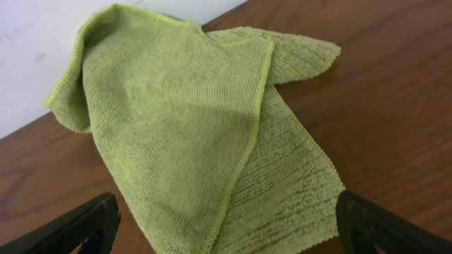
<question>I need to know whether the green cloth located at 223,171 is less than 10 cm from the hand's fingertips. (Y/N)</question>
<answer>Y.</answer>
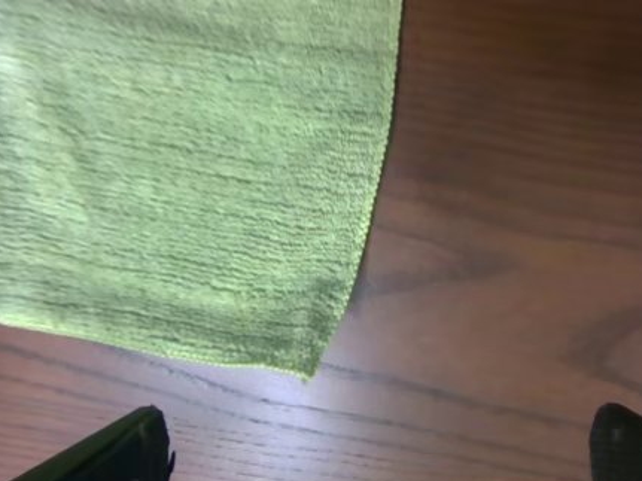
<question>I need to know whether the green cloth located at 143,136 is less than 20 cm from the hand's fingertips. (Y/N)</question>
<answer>Y.</answer>
